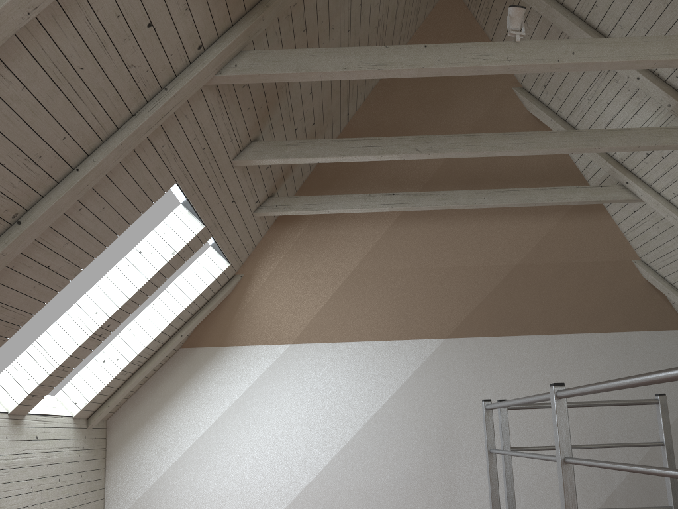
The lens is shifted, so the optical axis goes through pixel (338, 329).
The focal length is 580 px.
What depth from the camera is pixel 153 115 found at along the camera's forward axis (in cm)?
181

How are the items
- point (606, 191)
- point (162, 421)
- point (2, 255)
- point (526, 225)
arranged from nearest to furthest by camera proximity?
point (2, 255)
point (606, 191)
point (526, 225)
point (162, 421)

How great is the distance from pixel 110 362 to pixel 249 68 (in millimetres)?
1999

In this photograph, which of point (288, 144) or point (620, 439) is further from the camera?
point (620, 439)

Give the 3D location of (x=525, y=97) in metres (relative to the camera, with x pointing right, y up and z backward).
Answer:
(1.00, 1.24, -3.11)

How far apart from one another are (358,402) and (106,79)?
2531 mm

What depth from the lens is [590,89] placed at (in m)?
2.79

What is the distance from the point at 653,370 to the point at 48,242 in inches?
139

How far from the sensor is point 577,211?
3.43m

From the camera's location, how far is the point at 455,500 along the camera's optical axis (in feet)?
11.9

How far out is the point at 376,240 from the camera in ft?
11.4

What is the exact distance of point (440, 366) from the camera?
376 cm

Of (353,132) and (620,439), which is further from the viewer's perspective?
(620,439)

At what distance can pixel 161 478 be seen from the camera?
3652 mm

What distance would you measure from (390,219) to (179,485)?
2093mm

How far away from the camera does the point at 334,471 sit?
144 inches

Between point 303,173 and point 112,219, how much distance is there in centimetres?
135

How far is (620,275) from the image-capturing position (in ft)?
11.9

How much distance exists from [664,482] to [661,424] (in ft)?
5.17

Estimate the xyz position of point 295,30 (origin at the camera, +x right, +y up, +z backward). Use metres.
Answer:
(-0.16, 1.10, -2.15)

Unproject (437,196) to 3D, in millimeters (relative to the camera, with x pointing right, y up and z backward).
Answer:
(522, 710, -3094)

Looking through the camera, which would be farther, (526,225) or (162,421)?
(162,421)

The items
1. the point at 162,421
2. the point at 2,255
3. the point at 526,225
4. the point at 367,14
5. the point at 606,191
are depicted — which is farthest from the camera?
the point at 162,421
